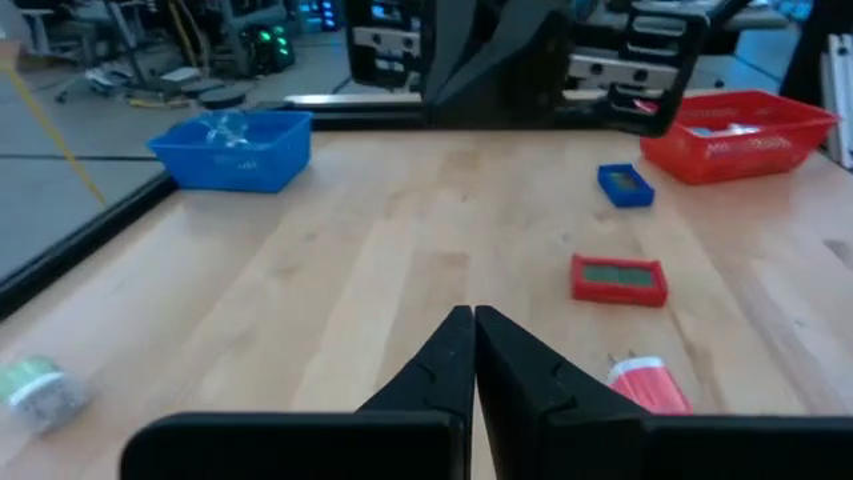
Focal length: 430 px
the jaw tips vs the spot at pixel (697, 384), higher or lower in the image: higher
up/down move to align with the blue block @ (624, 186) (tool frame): 3 cm down
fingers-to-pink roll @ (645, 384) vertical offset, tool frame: 8 cm down
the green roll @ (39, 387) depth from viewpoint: 23 cm
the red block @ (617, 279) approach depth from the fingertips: 18 cm
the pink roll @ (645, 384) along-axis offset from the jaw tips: 8 cm
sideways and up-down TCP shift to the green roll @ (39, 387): 23 cm to the left, 10 cm down
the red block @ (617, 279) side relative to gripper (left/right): right
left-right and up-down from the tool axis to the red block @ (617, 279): 12 cm to the right, 7 cm down
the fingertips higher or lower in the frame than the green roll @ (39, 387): higher
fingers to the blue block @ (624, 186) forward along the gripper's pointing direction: 31 cm
